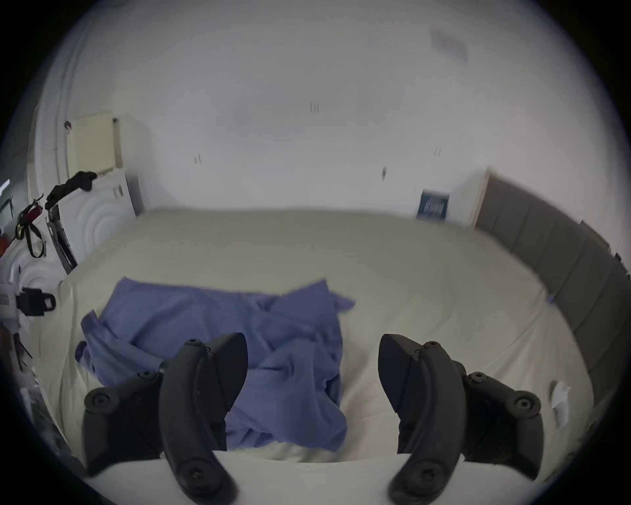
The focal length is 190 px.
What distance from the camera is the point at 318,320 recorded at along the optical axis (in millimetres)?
313

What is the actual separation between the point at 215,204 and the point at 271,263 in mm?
708

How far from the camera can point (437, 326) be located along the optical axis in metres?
0.307

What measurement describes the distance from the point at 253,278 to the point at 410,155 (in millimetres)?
852

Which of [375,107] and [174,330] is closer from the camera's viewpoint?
[174,330]

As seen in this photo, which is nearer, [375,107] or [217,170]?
[375,107]

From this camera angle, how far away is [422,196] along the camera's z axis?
83.4 cm

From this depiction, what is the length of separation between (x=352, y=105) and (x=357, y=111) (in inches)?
1.40

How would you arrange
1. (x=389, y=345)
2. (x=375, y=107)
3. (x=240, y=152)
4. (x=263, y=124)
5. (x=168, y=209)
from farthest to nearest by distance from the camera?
(x=168, y=209)
(x=240, y=152)
(x=263, y=124)
(x=375, y=107)
(x=389, y=345)

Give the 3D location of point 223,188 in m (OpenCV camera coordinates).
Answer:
(-0.491, -0.346, 0.887)

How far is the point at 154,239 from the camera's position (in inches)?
22.79

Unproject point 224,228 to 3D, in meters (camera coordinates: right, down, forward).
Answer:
(-0.344, -0.090, 0.651)

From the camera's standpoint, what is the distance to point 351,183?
2.751 feet

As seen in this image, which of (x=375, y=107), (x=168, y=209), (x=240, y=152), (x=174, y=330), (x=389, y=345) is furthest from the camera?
(x=168, y=209)

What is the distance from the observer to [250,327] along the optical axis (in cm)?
29.3

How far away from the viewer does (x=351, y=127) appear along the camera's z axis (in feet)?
2.294

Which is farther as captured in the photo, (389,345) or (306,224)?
(306,224)

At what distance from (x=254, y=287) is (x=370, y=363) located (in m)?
0.282

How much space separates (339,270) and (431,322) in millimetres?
246

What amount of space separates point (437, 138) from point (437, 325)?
2.822 ft

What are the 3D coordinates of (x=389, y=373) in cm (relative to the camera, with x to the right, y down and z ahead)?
(4.3, 7.0, 8.8)

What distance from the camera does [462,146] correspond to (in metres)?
0.655

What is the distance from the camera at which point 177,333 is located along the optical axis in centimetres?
26.4
